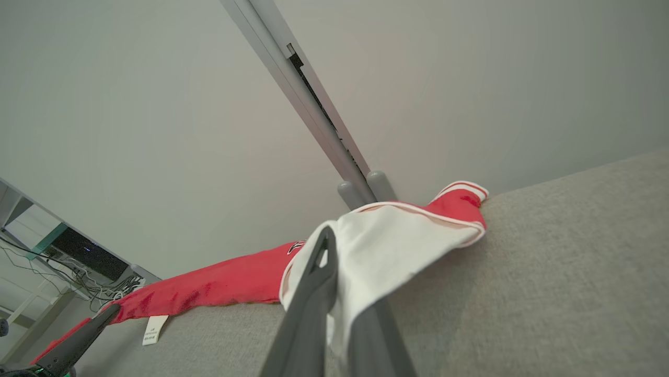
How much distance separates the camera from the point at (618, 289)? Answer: About 112 millimetres
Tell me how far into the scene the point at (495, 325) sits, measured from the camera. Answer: About 128 millimetres
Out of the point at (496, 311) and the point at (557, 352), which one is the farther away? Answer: The point at (496, 311)
